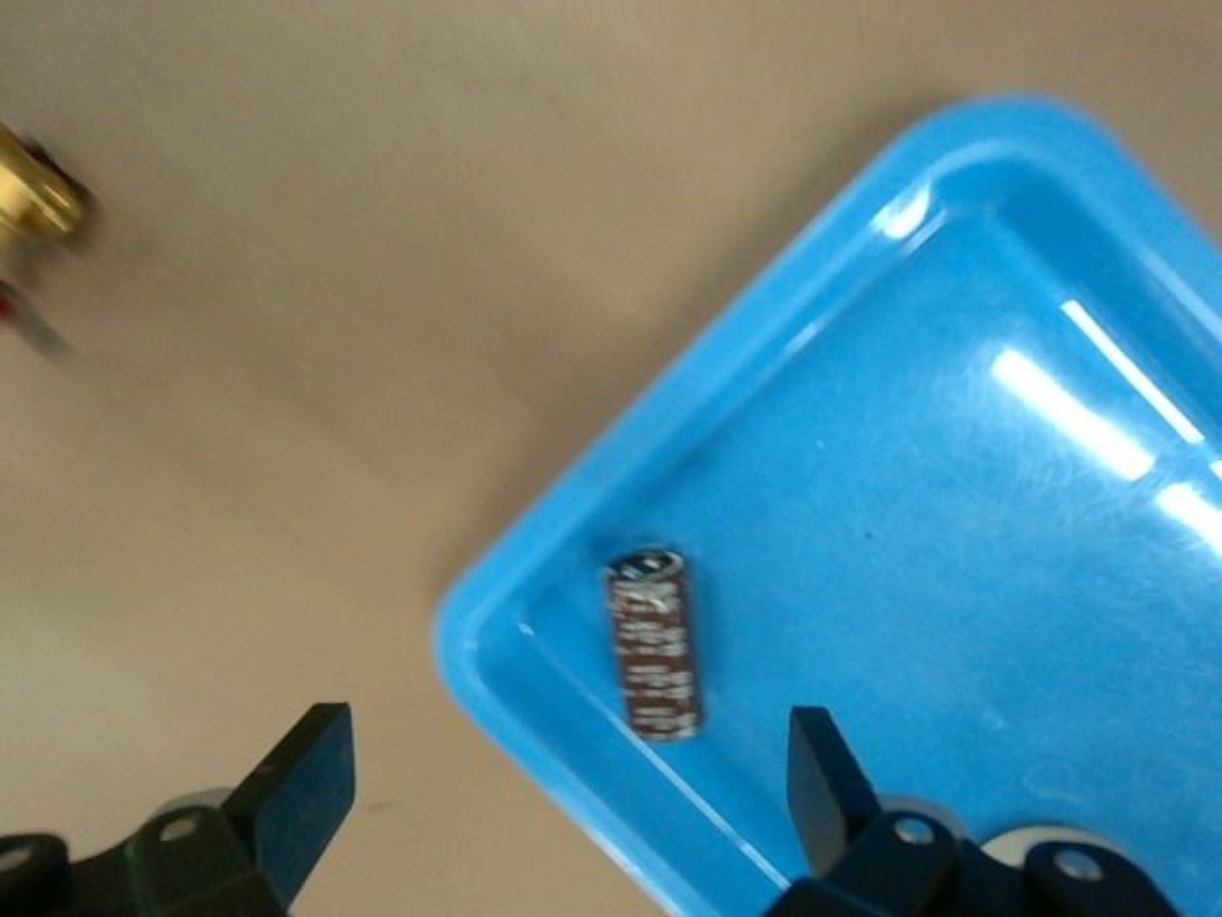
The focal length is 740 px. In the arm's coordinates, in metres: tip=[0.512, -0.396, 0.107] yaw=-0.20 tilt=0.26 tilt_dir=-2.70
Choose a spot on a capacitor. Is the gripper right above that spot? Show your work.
Capacitor: at (653, 640)
Spot straight below the gripper: (639, 593)
Gap right in the picture ≈ 0.004 m
Gap up in the picture ≈ -0.016 m
Picture right, in the arm's axes = (cos(yaw), sin(yaw)) = (cos(-0.20), sin(-0.20)) = (0.980, -0.199)
Picture up, in the arm's axes = (-sin(yaw), cos(yaw)) = (0.199, 0.980)
Move = gap right · picture right + gap up · picture up = 0.004 · (0.980, -0.199) + (-0.016) · (0.199, 0.980) = (0.001, -0.016) m
Goal = tip + move = (0.512, -0.396) + (0.001, -0.016) = (0.513, -0.412) m
Distance to move = √(0.001² + (-0.016)²) = 0.016 m
Lined up (within 0.02 m)? 0.016 < 0.02, so yes
